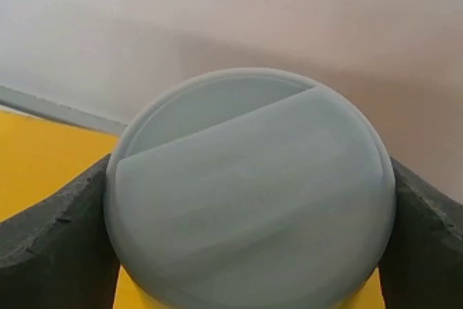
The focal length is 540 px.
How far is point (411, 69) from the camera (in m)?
0.483
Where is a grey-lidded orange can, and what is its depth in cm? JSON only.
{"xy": [245, 188], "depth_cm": 11.8}
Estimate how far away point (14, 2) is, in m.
0.614
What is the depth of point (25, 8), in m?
0.618
